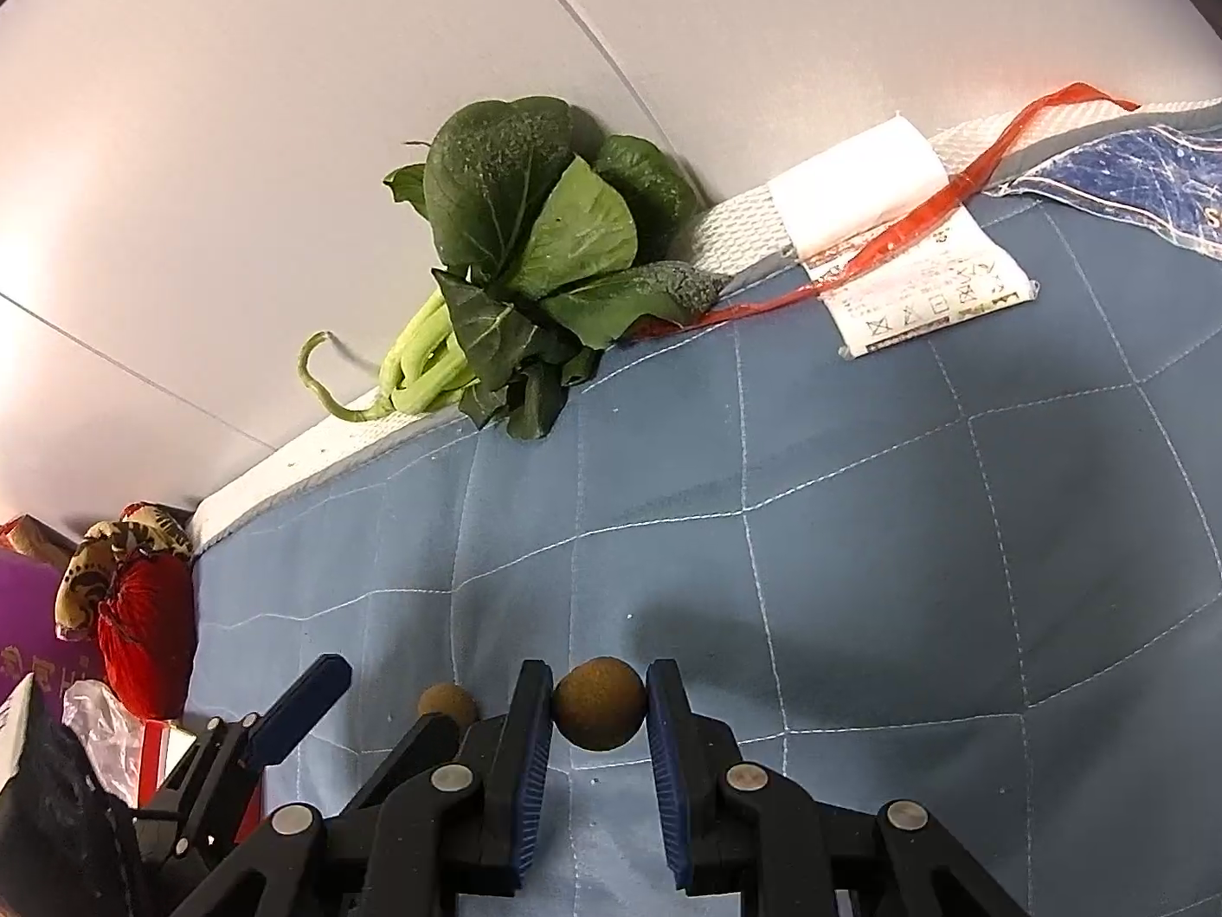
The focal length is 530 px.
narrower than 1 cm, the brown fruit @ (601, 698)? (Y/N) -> N
